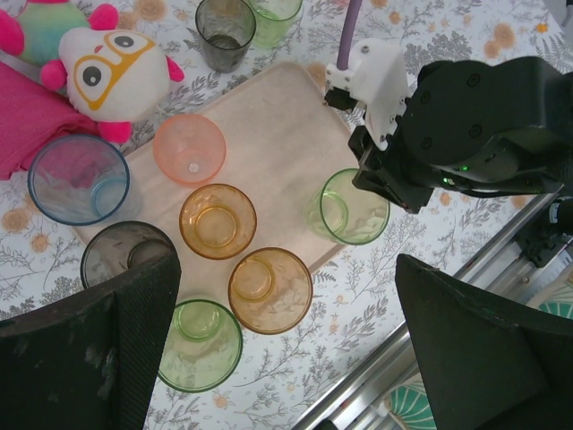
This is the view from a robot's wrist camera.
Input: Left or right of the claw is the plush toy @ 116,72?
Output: Left
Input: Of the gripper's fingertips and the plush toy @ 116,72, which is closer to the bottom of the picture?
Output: The gripper's fingertips
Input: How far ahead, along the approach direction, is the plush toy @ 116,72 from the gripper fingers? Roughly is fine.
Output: 11 in
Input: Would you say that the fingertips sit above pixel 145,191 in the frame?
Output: No
